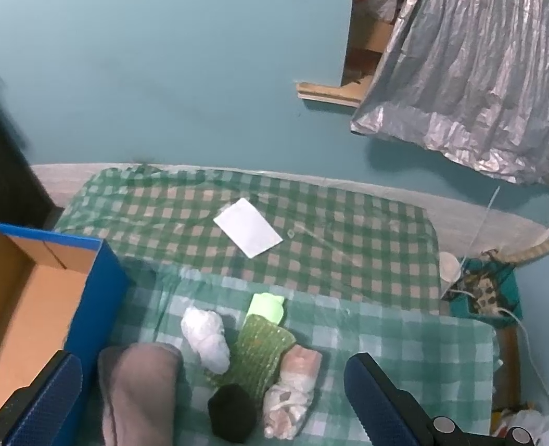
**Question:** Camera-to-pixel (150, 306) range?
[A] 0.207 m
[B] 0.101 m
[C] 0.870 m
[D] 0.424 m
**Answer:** D

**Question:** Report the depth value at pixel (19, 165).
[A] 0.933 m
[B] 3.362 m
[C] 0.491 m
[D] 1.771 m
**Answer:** A

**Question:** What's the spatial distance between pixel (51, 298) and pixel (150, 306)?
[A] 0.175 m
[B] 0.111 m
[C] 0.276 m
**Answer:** A

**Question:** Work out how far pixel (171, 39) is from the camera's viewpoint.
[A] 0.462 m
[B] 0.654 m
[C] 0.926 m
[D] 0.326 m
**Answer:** B

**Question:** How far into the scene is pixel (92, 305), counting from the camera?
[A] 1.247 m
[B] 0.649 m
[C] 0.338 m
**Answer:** C

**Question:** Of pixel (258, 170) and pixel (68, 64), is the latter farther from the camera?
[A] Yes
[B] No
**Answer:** B

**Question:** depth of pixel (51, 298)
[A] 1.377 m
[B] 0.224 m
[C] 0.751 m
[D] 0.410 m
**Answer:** D

